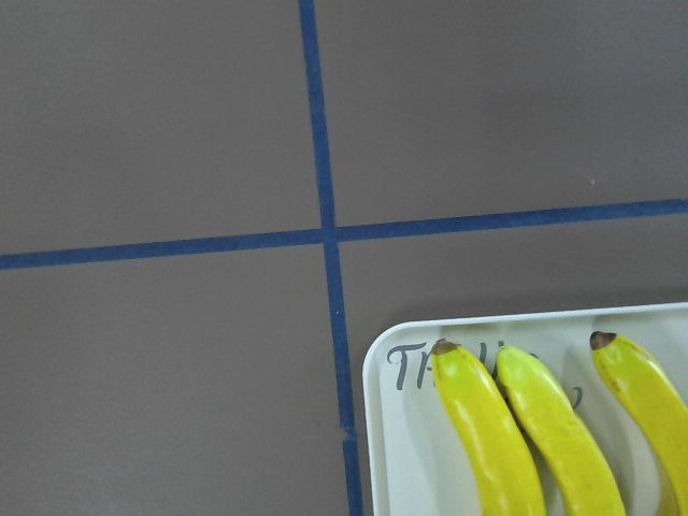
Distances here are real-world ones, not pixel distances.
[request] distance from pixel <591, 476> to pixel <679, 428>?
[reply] 6.2 centimeters.
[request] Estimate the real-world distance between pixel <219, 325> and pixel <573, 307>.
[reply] 23.8 centimeters.
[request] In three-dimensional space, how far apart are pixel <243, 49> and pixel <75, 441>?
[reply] 28.7 centimeters.
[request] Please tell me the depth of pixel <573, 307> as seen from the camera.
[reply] 33.6 centimeters.
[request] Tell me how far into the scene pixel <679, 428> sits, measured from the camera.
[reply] 30.3 centimeters.
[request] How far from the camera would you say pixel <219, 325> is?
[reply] 33.6 centimeters.
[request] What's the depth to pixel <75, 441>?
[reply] 34.2 centimeters.
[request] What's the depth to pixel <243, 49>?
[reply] 32.3 centimeters.
